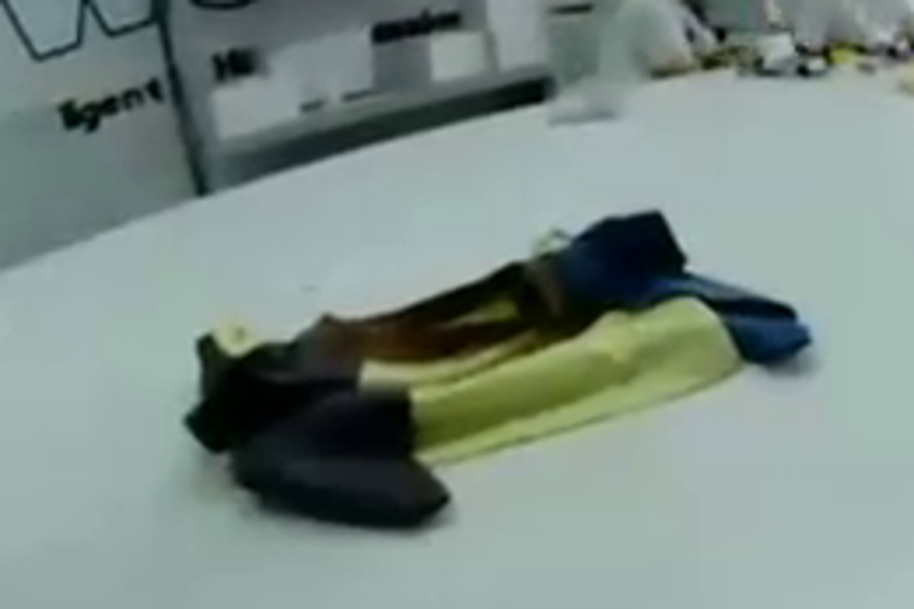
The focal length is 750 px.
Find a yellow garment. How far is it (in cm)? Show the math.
Location: (523, 390)
Edge pixels: (416, 411), (735, 345)
Size in the image = √((735 - 416)² + (411 - 345)²) = 326 px
Physical size ≈ 17.4 cm
Distance from the camera = focal length · physical size / size in the image = 750 · 17.4 / 326 = 40.0 cm
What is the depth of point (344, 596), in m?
0.281
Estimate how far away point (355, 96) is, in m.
2.432
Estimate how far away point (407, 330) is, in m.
0.432
